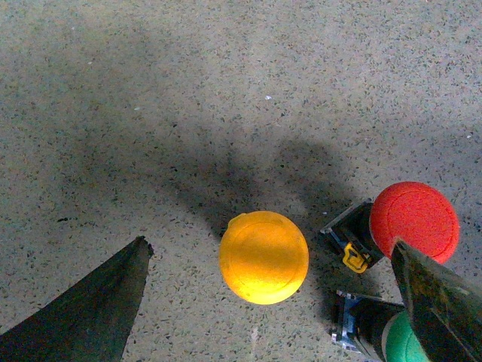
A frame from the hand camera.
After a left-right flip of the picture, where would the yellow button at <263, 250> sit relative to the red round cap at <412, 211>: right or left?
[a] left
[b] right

b

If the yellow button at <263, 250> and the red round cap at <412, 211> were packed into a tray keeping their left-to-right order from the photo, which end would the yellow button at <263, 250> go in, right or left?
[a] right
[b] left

b

